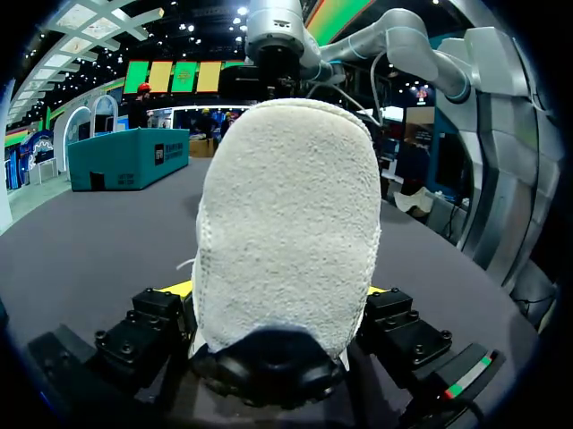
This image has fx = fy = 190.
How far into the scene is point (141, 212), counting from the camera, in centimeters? 24.7 cm.
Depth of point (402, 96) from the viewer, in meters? 2.786 m.
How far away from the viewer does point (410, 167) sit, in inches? 124.0 in.
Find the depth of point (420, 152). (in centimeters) 281.9 cm.
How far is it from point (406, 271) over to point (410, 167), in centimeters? 404.3 cm.
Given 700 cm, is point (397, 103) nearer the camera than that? Yep.
